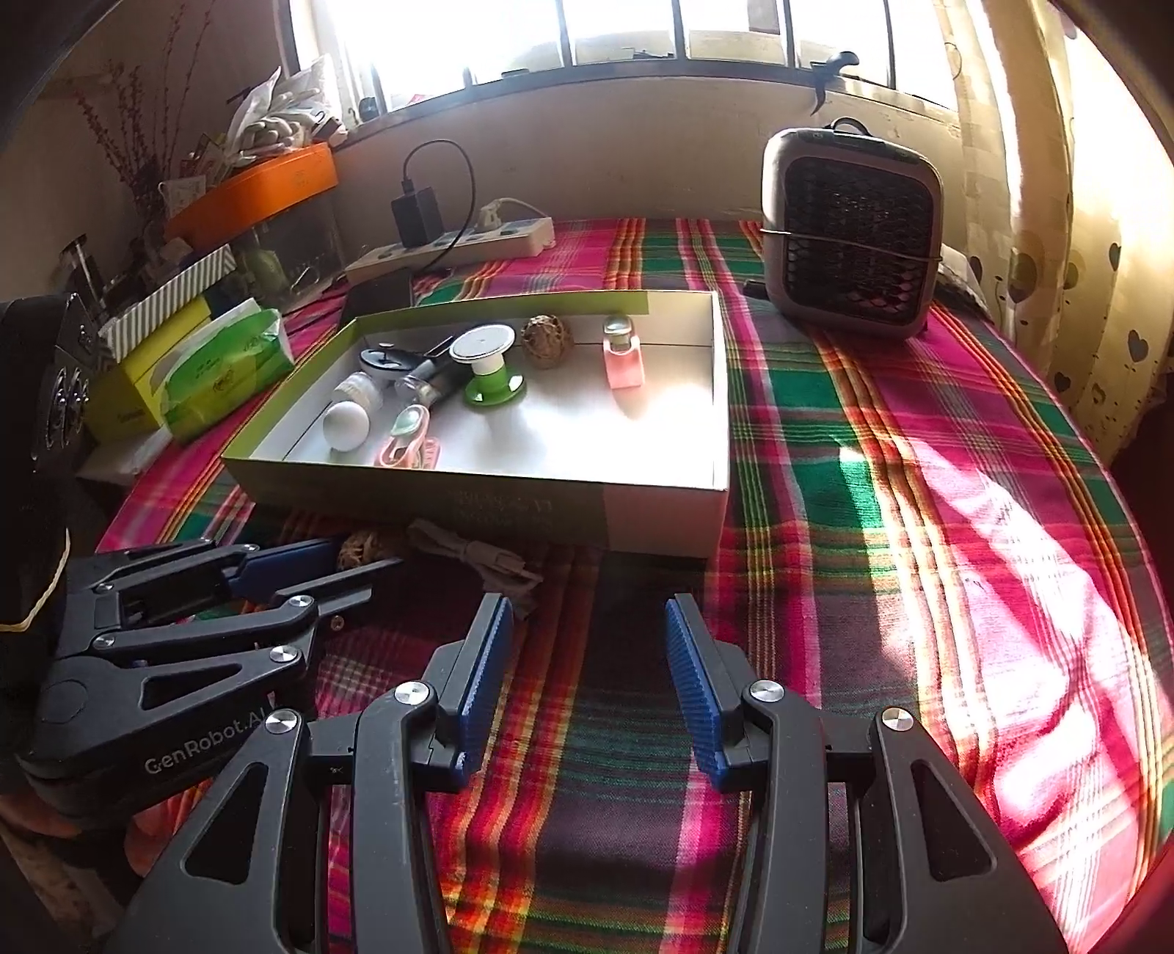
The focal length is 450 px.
- What width must the gripper clear to close on the woven ball seen at (548, 343)?
A. 0.5 inches B. 1.0 inches
- B
- Ranking the box seen at (585, 461) and the woven ball seen at (548, 343) by distance from the camera, which comes out farther?
A. the box B. the woven ball
- B
